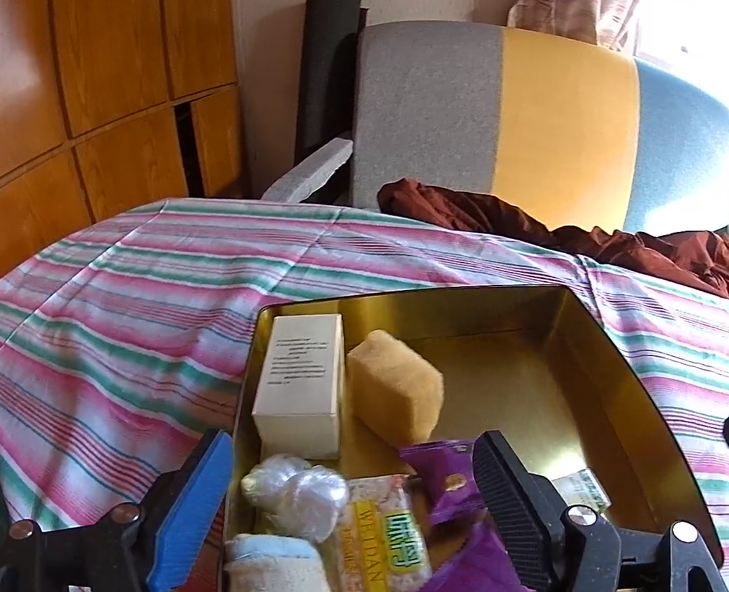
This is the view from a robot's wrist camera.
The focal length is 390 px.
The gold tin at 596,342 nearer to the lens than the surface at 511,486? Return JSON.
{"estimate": false}
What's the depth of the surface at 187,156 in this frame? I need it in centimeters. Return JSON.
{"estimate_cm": 105.1}
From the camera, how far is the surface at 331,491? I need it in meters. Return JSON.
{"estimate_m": 0.189}
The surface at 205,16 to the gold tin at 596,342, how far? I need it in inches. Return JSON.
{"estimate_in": 52.4}
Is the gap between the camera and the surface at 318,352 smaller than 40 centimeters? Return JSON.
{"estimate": true}
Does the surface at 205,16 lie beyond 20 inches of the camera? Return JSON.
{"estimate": true}
